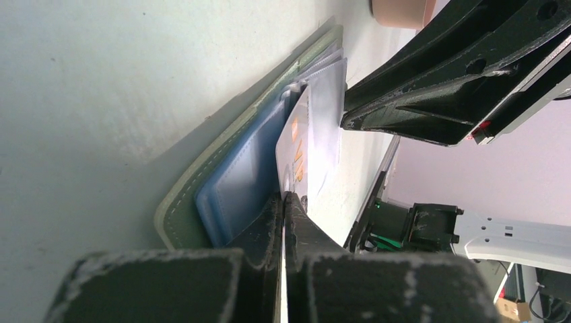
From the lens, pixel <163, 205> is about 9 cm away.
Checking pixel <108, 139> against pixel <469, 256>, the farther from the camera turns out to be pixel <469, 256>.
Taking depth into account, pixel <308, 52> and pixel <108, 139> are 11 cm apart.
